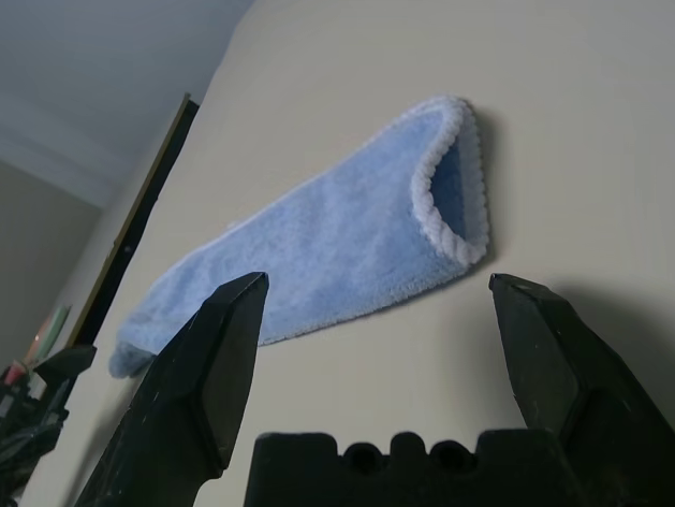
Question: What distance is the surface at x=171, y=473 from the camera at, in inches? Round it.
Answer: approximately 3 inches

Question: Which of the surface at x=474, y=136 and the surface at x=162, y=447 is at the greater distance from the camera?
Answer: the surface at x=474, y=136

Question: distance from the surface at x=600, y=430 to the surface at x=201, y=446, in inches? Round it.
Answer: approximately 3 inches

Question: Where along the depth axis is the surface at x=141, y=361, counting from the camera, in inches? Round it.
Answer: approximately 17 inches

